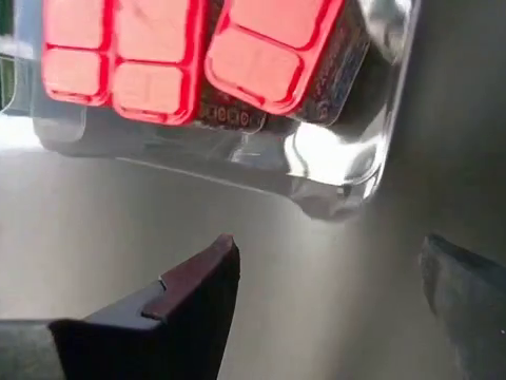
Q: Tell the distance of the fingers tips to the red square-topped spice container at (288, 45).
Options: 7.8 centimeters | 3.4 centimeters | 2.3 centimeters | 5.2 centimeters
A: 7.8 centimeters
